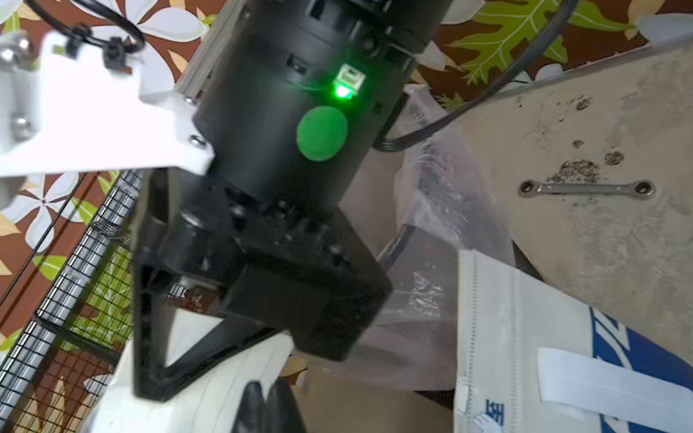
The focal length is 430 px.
> Is the spot at pixel (112, 225) at less than 40 cm from the camera?
No
> Please compare the spot at pixel (31, 286) and the spot at pixel (383, 0) and say which is nearer to the camera.
The spot at pixel (383, 0)
> Estimate the true distance between the spot at pixel (31, 286) and the spot at pixel (54, 197). Give it in cm.
10 cm
> Need to know the nearer one: the spot at pixel (660, 87) or the spot at pixel (233, 202).
The spot at pixel (233, 202)
> How far is the spot at pixel (233, 202) from the spot at pixel (660, 87) (cm)?
61 cm
> Work out how far the spot at pixel (82, 370) is from the camera's viewpoint. Give it in cm.
51 cm
> Tell me the distance from the viewpoint to the spot at pixel (54, 197). Give it in cm.
49 cm
